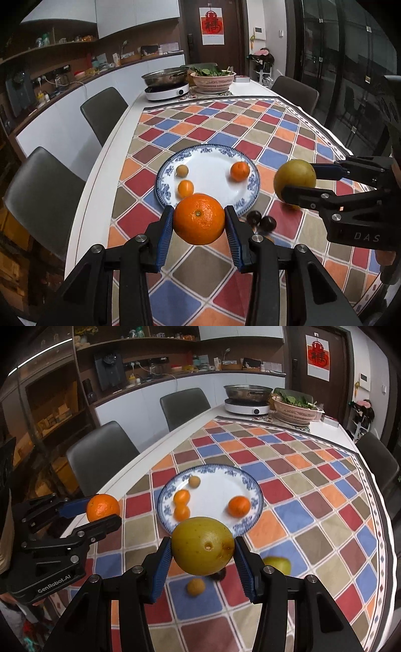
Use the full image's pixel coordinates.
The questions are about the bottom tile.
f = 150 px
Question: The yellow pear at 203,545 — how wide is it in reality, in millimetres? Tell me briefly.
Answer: The physical width of the yellow pear at 203,545 comes out to 44 mm.

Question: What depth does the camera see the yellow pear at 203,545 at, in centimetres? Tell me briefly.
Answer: The range from the camera to the yellow pear at 203,545 is 9.4 cm.

